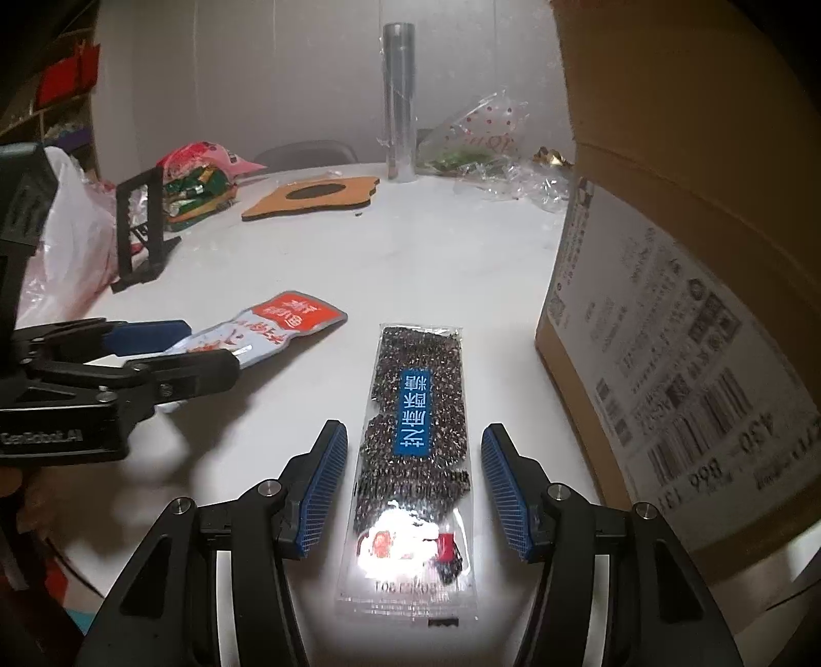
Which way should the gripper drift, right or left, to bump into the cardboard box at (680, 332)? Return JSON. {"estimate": "right"}
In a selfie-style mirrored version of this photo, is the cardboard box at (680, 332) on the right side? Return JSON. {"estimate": "no"}
